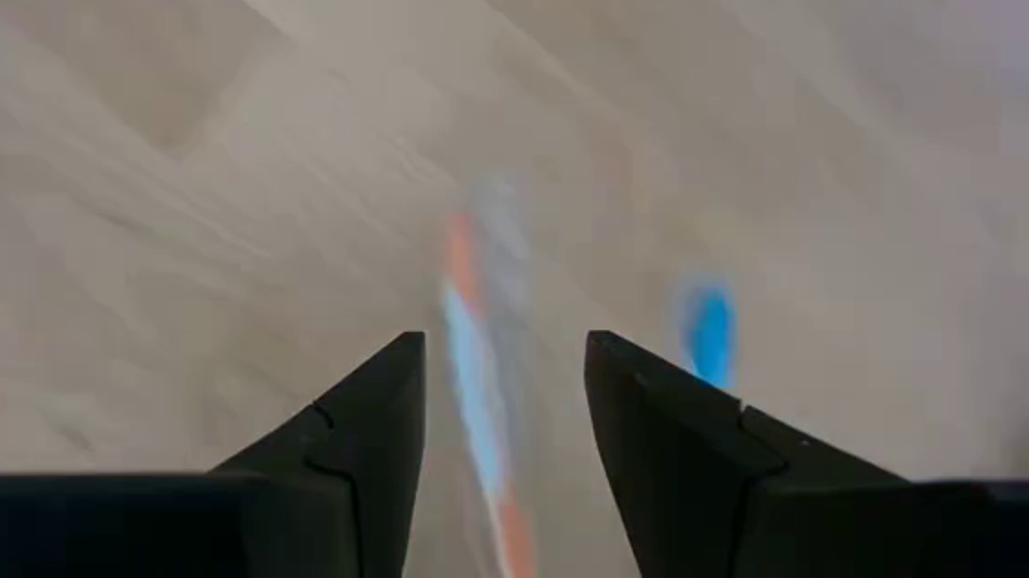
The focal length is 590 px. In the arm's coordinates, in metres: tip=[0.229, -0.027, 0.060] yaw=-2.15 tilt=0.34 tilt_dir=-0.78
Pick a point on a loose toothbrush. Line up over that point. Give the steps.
Loose toothbrush: pixel (473, 350)
Spot straight below the gripper: (466, 308)
Offset right in the image ≈ 0.003 m
Offset up in the image ≈ -0.014 m
Image right, in the arm's axes = (cos(yaw), sin(yaw)) = (cos(-2.15), sin(-2.15)) = (-0.547, -0.837)
Image up, in the arm's axes = (-sin(yaw), cos(yaw)) = (0.837, -0.547)
Move = offset right × image right + offset up × image up = 0.003 × (-0.547, -0.837) + (-0.014) × (0.837, -0.547) = (-0.013, 0.005) m
New position = tip + move = (0.229, -0.027) + (-0.013, 0.005) = (0.216, -0.022) m
Distance to move = √((-0.013)² + 0.005²) = 0.014 m
Lined up before moving (within 0.02 m)? 0.014 < 0.02, so yes
